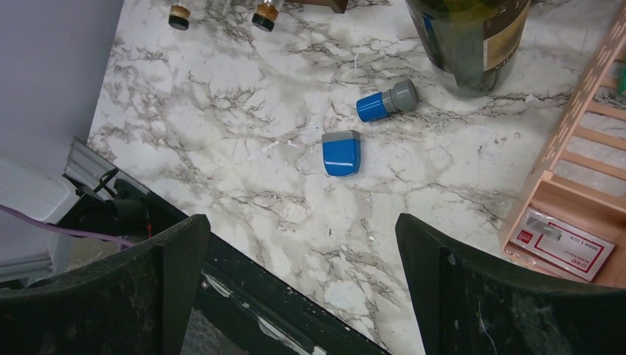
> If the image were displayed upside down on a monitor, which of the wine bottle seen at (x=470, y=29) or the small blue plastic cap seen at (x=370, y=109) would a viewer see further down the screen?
the wine bottle
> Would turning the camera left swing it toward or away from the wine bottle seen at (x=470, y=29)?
away from
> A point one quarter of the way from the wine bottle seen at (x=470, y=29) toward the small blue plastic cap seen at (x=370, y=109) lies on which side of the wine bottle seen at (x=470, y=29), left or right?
left
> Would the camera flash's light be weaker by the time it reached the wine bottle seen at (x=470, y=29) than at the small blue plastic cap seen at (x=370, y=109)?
no
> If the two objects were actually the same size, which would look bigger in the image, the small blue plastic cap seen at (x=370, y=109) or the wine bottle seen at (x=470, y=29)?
the wine bottle
